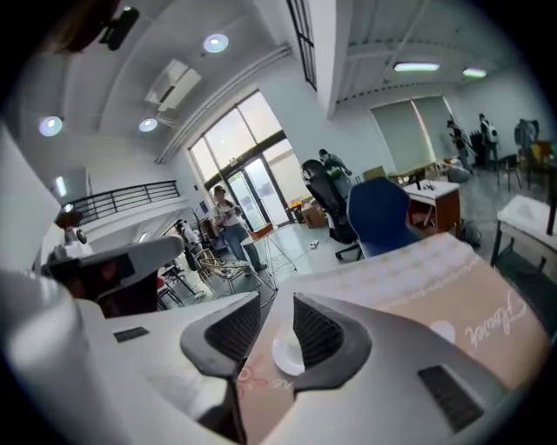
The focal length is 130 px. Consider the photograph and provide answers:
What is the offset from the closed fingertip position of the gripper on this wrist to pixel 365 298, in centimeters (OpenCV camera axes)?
(21.8, 12.1, 15.7)

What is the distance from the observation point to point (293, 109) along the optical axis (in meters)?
2.717

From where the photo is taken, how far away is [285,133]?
3.019 metres

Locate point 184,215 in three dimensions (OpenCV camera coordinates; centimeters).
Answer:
(-356.8, -41.7, 434.9)

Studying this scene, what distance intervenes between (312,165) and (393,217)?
0.719m

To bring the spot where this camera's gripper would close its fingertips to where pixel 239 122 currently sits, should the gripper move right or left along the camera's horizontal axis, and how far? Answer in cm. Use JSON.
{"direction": "left", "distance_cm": 120.5}

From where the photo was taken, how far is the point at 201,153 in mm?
3979

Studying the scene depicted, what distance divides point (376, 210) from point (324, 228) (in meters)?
1.812

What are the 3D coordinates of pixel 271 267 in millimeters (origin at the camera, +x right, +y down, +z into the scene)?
(-126, 646, 2063)

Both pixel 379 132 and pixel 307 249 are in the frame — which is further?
pixel 379 132

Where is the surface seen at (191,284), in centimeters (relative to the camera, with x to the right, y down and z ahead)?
(-206.4, 135.6, 263.1)

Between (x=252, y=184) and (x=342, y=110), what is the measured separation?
10.609 ft

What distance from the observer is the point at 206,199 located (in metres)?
4.162

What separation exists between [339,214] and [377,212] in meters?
0.364

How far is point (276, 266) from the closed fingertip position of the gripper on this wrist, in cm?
199.3

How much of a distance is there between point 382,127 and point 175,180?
6799mm

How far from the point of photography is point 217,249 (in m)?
4.279

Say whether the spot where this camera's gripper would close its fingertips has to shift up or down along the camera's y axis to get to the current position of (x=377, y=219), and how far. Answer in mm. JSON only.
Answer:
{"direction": "up", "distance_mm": 104}

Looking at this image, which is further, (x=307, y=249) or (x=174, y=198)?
(x=174, y=198)

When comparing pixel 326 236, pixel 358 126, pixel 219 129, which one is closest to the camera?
pixel 326 236

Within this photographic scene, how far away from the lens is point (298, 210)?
11.456ft

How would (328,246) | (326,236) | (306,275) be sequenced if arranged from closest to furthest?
(306,275)
(328,246)
(326,236)

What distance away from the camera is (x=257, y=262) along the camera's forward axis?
2.073 meters

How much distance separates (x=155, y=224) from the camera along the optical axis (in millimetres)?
3543

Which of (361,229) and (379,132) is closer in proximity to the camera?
(361,229)

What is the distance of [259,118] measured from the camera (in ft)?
10.549

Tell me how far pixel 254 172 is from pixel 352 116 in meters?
3.129
